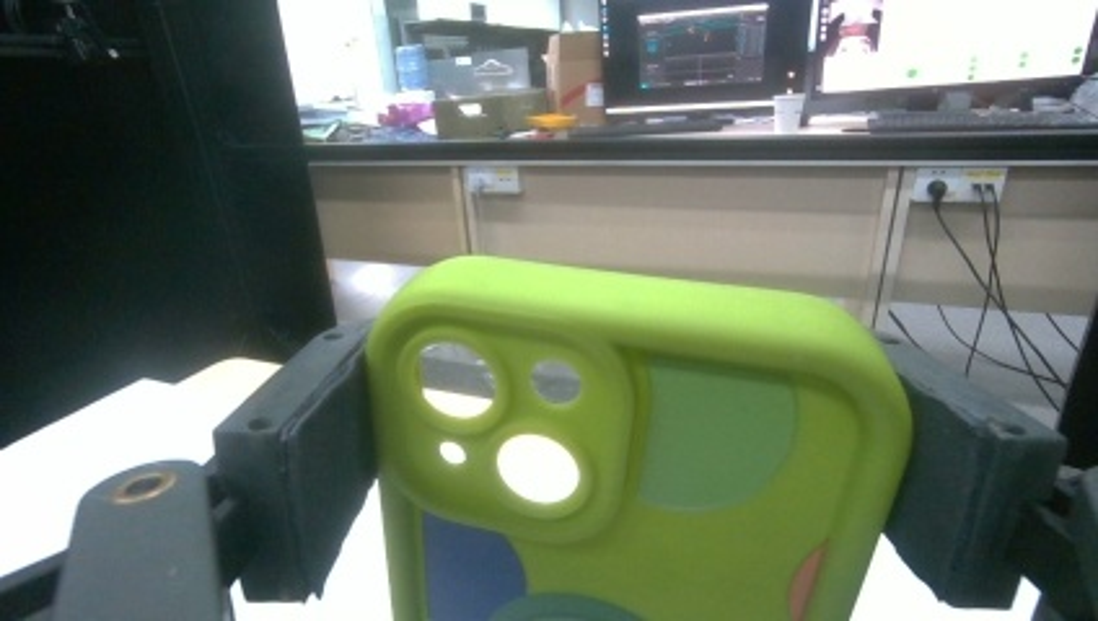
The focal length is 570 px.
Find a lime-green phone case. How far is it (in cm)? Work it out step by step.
Location: (643, 425)
Opposite edges: (379, 438), (907, 438)
Size in pixels = 907 - 379 = 528 px
Actual size ≈ 7.6 cm
Depth = focal length * actual size / size in pixels = 570 * 7.6 / 528 = 8.2 cm
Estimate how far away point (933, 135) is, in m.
1.067
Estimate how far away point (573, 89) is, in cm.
180.5
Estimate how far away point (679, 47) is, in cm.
169.3
